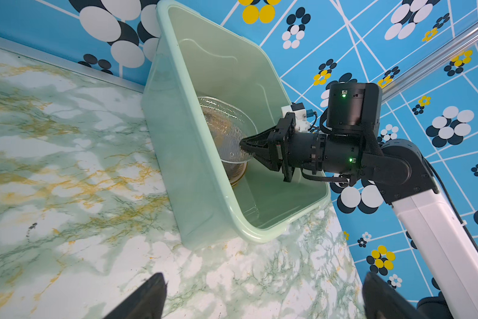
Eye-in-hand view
> Give the horizontal offset in the image from the fingertips to the bin at pixel <205, 62>.
A) right 11.4 centimetres
B) left 11.4 centimetres
B
> In the tool frame, what's the up-or-down component of the offset to the bin at pixel <205, 62> from the tool axis?
A) down 8.2 centimetres
B) up 8.2 centimetres
B
> how much further does the gripper need to advance to be level with the bin at pixel <205, 62>
A) 21.9 centimetres
B) 40.7 centimetres
B
